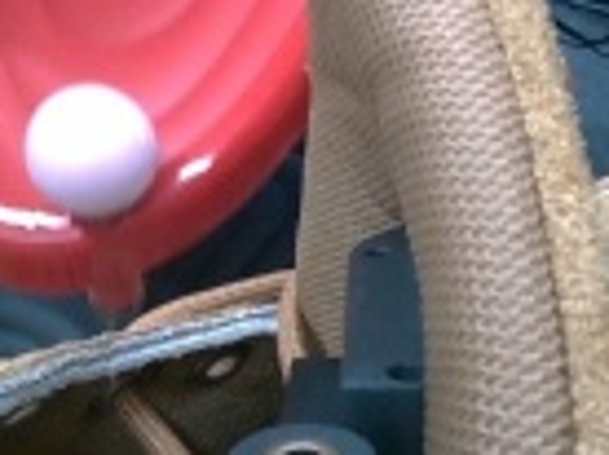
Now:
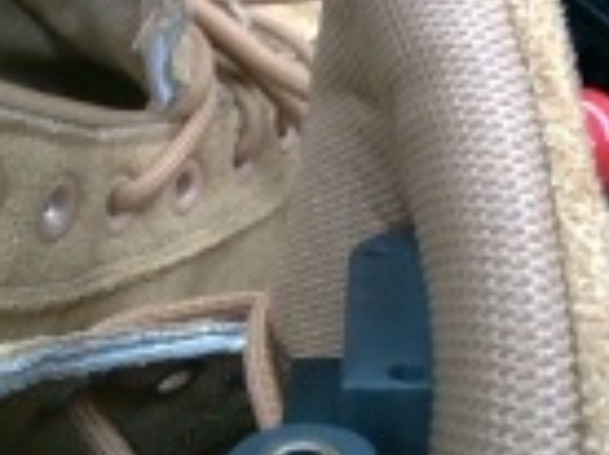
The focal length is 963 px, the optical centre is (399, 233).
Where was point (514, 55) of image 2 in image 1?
moved
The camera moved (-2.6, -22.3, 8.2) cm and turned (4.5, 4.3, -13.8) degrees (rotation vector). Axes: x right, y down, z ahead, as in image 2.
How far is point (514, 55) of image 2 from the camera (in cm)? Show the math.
In image 1: it moved, so can't triangulate
Depth: about 8.4 cm
